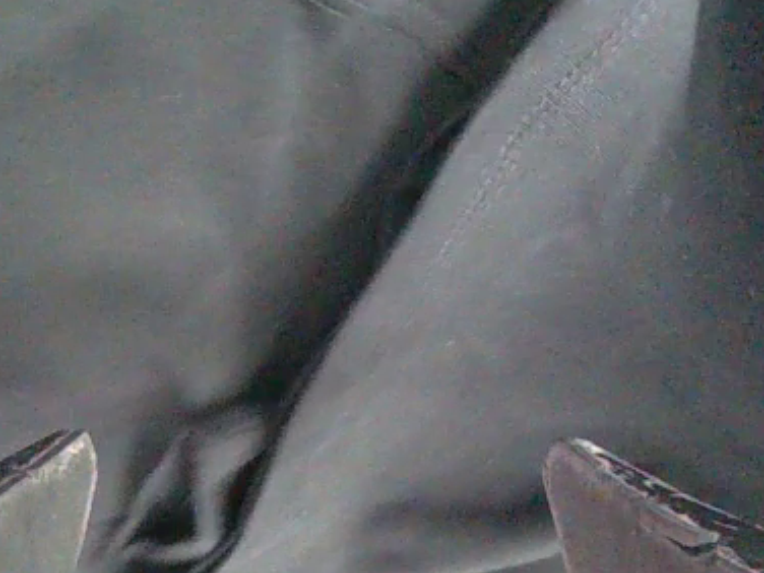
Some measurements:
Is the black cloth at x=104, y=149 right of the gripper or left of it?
left
